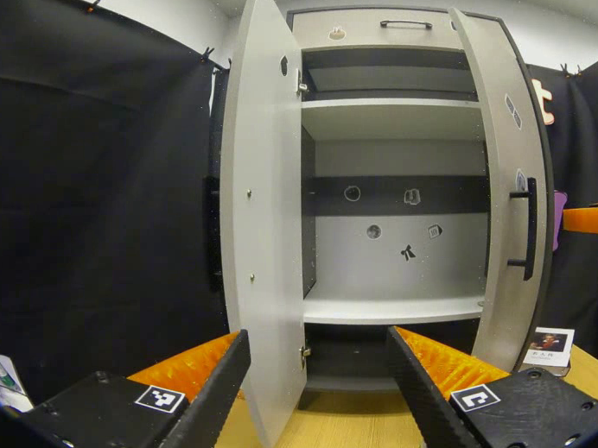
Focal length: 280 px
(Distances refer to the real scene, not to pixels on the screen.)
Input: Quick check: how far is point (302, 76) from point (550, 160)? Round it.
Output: 21 inches.
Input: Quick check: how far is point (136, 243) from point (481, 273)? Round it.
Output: 41 inches.
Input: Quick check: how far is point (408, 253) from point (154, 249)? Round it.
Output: 31 inches.
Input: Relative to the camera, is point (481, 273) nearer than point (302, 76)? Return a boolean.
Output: False
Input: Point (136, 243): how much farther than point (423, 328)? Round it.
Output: 5 inches.
